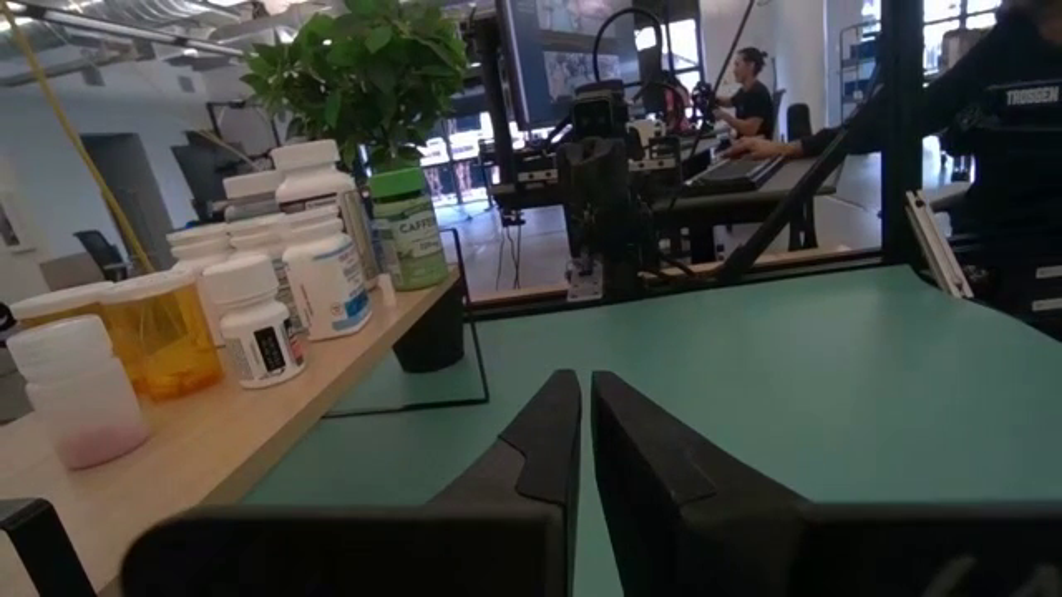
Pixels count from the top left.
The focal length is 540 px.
Checking the white cap @ <241, 279> against the small white-labelled bottle @ <326, 276>, the one with less depth is the white cap.
distance from the small white-labelled bottle @ <326, 276> to the white cap @ <241, 279> is roughly 6.5 cm
Width-wise, the small white-labelled bottle @ <326, 276> comes in at 4.4 cm.
